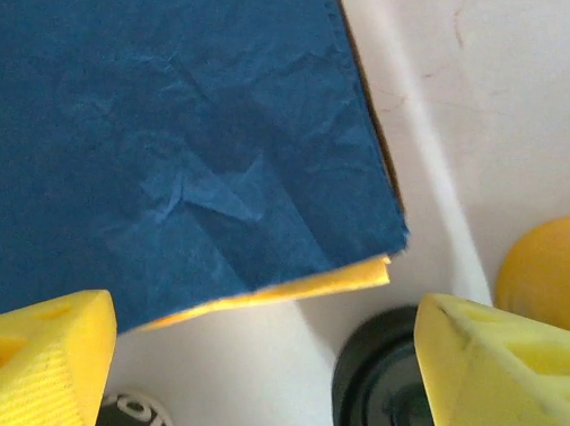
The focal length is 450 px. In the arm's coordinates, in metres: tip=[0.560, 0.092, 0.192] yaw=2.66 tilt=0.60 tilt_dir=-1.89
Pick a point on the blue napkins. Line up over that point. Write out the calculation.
Blue napkins: pixel (161, 111)
Going straight down, the gripper lands at: (290, 262)
Gap right in the picture ≈ -0.059 m
Gap up in the picture ≈ 0.067 m
Picture right, in the arm's axes = (cos(yaw), sin(yaw)) = (cos(2.66), sin(2.66)) = (-0.886, 0.463)
Picture up, in the arm's axes = (-sin(yaw), cos(yaw)) = (-0.463, -0.886)
Move = gap right × picture right + gap up × picture up = -0.059 × (-0.886, 0.463) + 0.067 × (-0.463, -0.886) = (0.021, -0.087) m
Target = tip + move = (0.560, 0.092) + (0.021, -0.087) = (0.581, 0.005) m
Distance to move = √(0.021² + (-0.087)²) = 0.089 m
Already lined up (within 0.02 m)? 0.089 ≥ 0.02, so no
